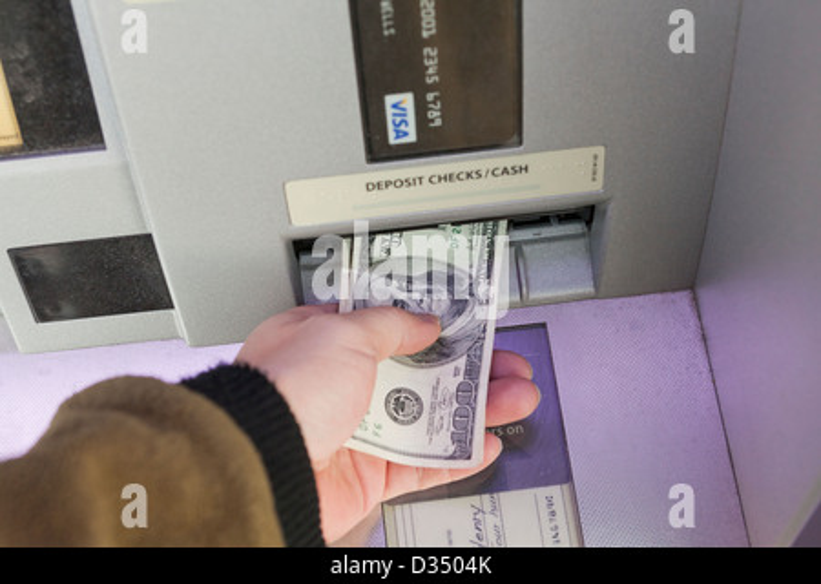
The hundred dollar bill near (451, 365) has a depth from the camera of 59.2 centimetres.
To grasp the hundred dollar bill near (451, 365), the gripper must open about 7.0 centimetres.
